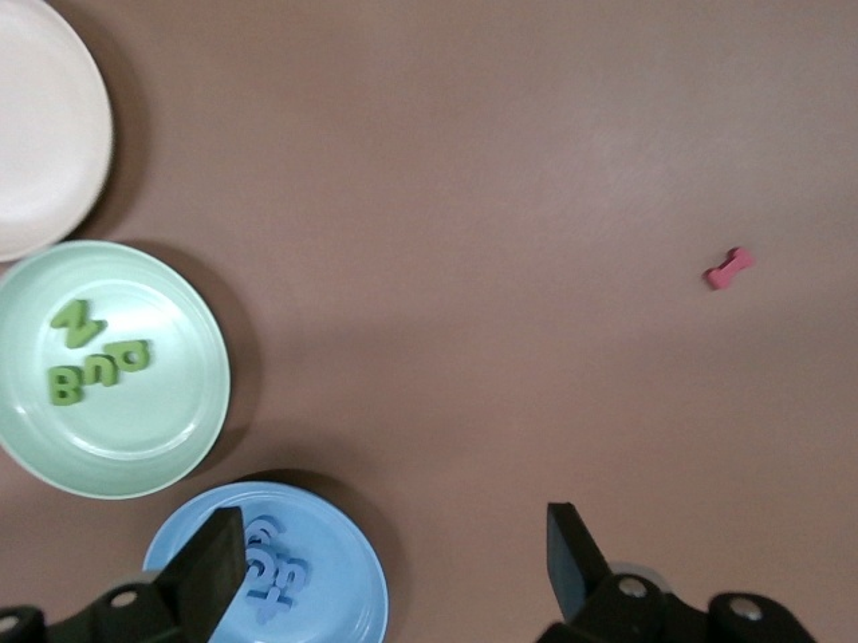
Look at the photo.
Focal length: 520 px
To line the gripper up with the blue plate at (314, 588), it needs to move eight centimetres left.
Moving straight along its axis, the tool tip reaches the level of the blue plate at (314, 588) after twenty-three centimetres.
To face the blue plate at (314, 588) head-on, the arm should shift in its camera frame down.
